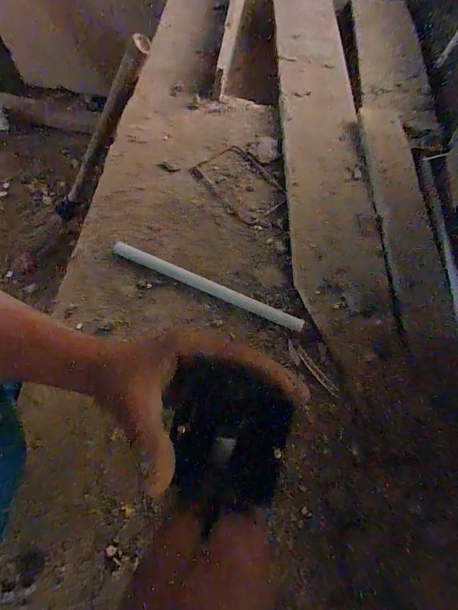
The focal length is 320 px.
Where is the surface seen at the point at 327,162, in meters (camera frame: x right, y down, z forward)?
(0.166, -0.240, 0.533)

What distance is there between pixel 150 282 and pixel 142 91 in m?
0.387

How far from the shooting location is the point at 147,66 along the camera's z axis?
62.5cm

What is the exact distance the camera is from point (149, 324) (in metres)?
0.424

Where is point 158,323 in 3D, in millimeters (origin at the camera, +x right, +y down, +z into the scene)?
(-95, 24, 427)

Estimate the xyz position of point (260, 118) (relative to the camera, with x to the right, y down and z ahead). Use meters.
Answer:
(0.059, -0.347, 0.585)

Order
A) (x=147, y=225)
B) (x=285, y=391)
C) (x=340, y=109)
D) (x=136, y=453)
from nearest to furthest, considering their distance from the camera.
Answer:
(x=136, y=453)
(x=285, y=391)
(x=147, y=225)
(x=340, y=109)

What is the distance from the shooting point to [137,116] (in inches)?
22.18

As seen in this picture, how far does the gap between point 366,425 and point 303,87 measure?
1.993ft

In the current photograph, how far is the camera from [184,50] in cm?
65.9

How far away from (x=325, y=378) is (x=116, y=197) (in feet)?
1.330

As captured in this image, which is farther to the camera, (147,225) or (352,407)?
(147,225)

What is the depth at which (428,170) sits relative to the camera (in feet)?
1.748

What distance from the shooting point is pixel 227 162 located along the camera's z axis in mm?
539

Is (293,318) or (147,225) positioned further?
(147,225)

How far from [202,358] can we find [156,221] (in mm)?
220

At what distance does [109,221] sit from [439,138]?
0.576 meters

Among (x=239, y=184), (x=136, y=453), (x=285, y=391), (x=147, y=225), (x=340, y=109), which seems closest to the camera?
(x=136, y=453)

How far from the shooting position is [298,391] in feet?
1.337

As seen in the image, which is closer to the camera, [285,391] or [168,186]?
[285,391]

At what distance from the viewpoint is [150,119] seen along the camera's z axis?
22.06 inches

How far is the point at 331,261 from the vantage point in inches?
18.30

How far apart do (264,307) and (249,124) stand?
0.363 m
